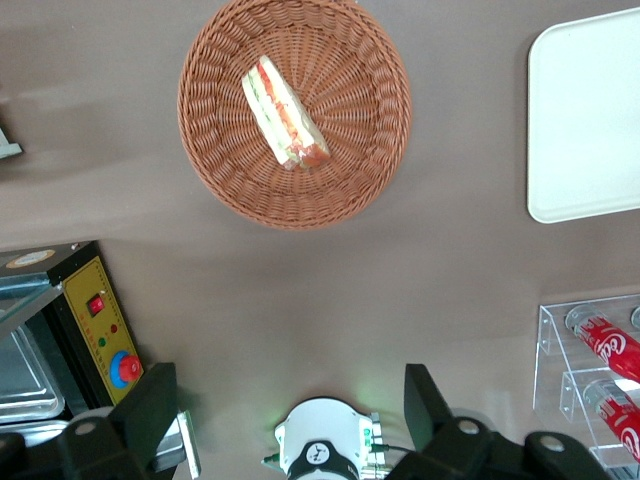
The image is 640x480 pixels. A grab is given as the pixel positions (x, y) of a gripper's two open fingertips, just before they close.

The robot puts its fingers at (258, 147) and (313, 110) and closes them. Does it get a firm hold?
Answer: Yes

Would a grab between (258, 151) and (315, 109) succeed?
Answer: Yes

